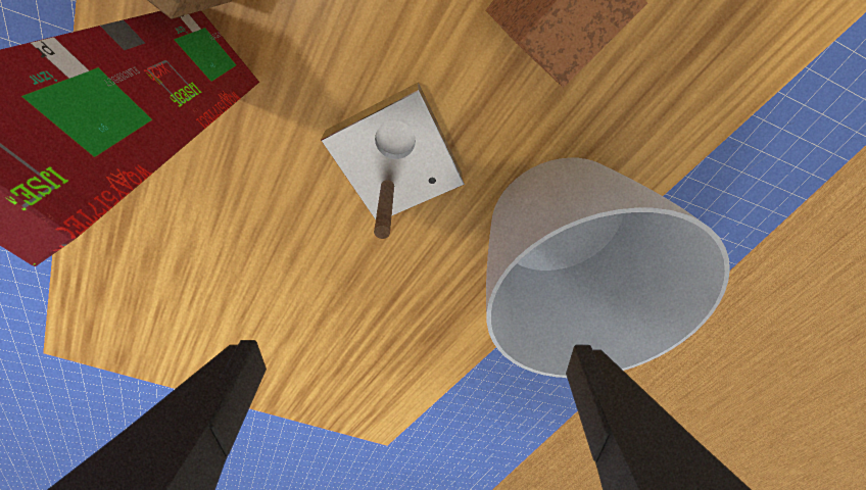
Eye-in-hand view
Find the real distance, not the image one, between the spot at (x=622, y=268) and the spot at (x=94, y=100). Approximately 28 cm.
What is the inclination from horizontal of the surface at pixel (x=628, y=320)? Approximately 80°.
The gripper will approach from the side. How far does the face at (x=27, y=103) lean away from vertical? Approximately 0°.
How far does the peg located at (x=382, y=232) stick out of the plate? Approximately 5 cm.
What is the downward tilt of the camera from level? Approximately 53°.
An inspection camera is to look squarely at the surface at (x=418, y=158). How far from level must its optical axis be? Approximately 90°.
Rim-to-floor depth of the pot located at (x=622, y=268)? Approximately 8 cm.
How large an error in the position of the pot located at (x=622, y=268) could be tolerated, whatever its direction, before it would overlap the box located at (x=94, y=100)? Approximately 14 cm.
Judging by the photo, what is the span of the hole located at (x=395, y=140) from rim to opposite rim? Approximately 2 cm.
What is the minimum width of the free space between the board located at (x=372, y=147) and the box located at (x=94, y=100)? Approximately 4 cm.
